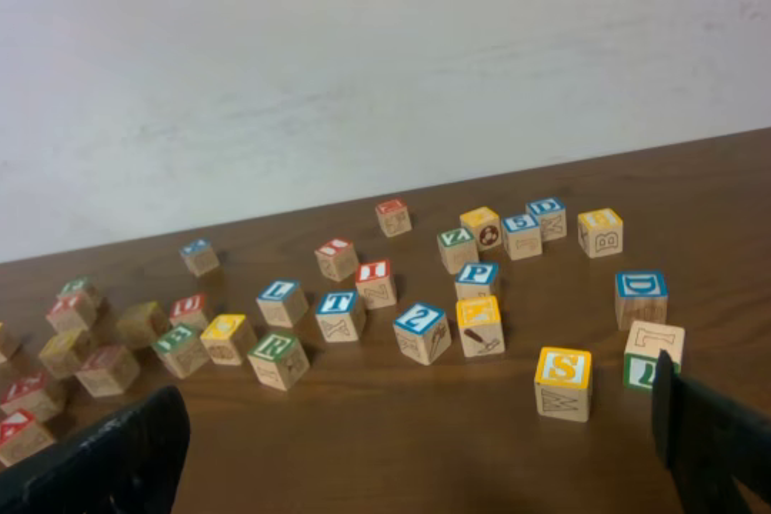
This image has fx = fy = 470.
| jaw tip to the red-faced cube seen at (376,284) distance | 31.0 centimetres. |
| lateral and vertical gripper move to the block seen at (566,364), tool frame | Right: 9.0 centimetres, then down: 10.4 centimetres. |
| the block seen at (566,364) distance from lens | 27.8 centimetres. |
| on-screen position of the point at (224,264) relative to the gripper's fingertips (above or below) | Above. |
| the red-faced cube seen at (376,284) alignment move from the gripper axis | Left: 3.5 centimetres, then down: 11.9 centimetres. |
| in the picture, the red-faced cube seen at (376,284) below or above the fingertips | Above. |
